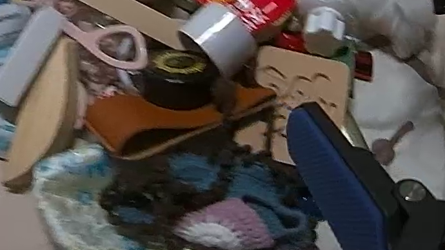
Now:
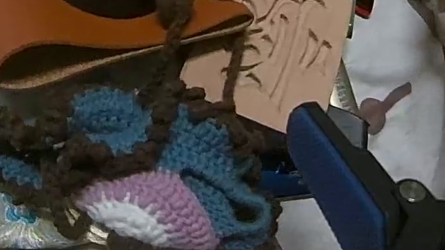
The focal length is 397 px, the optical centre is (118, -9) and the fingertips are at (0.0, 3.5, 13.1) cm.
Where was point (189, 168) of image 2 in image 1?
[247, 195]
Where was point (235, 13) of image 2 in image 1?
[265, 95]
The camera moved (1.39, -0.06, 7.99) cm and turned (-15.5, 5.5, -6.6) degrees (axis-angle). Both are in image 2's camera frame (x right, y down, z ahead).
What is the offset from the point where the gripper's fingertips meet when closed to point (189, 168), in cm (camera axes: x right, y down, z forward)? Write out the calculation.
In image 1: (247, 195)
Lens distortion: too large to triangulate
Estimated depth ~ 11.8 cm
Right of the camera ~ 2.3 cm
Down from the camera ~ 5.7 cm
From the fingertips = (right, down, depth) - fingertips = (2.3, 5.7, 11.8) - (0.0, 3.5, 13.1) = (2.3, 2.2, -1.3) cm
Would closing now pinch that exact spot? maybe
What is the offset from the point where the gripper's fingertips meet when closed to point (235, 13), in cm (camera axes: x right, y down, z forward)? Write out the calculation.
In image 1: (265, 95)
Lens distortion: too large to triangulate
Estimated depth ~ 14.3 cm
Right of the camera = (x - centre x) * depth / focal length = (235 - 118) * 14.3 / 397 = 4.2 cm
Down from the camera = (y - centre y) * depth / focal length = (13 - (-9)) * 14.3 / 397 = 0.8 cm
From the fingertips = (right, down, depth) - fingertips = (4.2, 0.8, 14.3) - (0.0, 3.5, 13.1) = (4.2, -2.7, 1.2) cm
Would closing now pinch that exact spot? no
